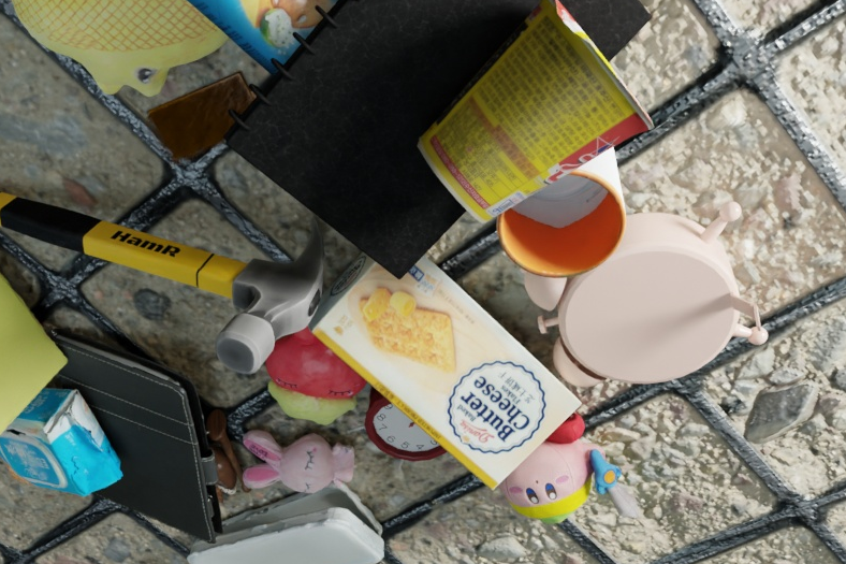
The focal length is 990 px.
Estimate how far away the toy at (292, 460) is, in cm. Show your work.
Opposite edges: (243, 445), (354, 452)
True span ≈ 10.6 cm
Span in pixels = √((354 − 243)² + (452 − 445)²) = 111 px
Distance from the camera = focal length × true span ÷ span in pixels = 990 × 10.6 ÷ 111 = 94.5 cm
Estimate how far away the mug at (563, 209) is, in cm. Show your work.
Opposite edges: (505, 252), (621, 182)
True span ≈ 9.4 cm
Span in pixels = √((621 − 505)² + (252 − 182)²) = 135 px
Distance from the camera = focal length × true span ÷ span in pixels = 990 × 9.4 ÷ 135 = 68.9 cm
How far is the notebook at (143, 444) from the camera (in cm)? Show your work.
Opposite edges: (54, 333), (213, 539)
True span ≈ 24.7 cm
Span in pixels = √((213 − 54)² + (539 − 333)²) = 260 px
Distance from the camera = focal length × true span ÷ span in pixels = 990 × 24.7 ÷ 260 = 94.0 cm
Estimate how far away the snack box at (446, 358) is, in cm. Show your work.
Opposite edges: (344, 271), (537, 447)
True span ≈ 20.9 cm
Span in pixels = √((537 − 344)² + (447 − 271)²) = 261 px
Distance from the camera = focal length × true span ÷ span in pixels = 990 × 20.9 ÷ 261 = 79.3 cm
